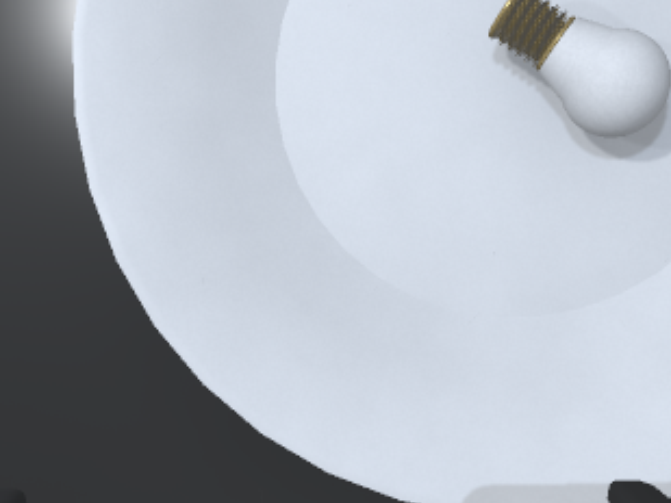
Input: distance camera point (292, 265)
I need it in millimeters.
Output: 223 mm.
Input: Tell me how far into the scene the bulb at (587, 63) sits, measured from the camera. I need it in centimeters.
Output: 20 cm.
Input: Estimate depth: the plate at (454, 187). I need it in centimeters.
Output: 22 cm.
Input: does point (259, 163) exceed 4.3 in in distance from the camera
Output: Yep.
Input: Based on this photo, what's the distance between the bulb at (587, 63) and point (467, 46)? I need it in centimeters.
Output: 3 cm.
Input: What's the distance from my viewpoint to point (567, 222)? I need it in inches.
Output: 9 in.
